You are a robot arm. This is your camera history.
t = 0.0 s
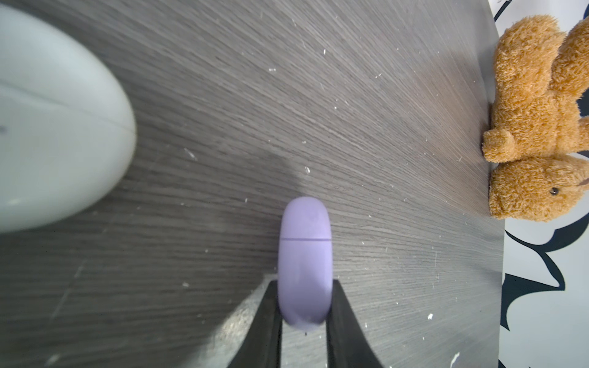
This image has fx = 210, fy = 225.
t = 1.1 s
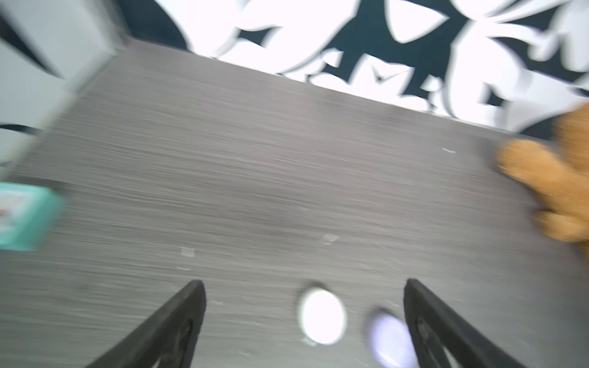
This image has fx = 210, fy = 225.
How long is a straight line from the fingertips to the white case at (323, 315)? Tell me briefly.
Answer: 17.6 cm in a straight line.
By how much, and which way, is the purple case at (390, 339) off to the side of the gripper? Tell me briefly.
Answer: Roughly 10.8 cm right for the purple case at (390, 339).
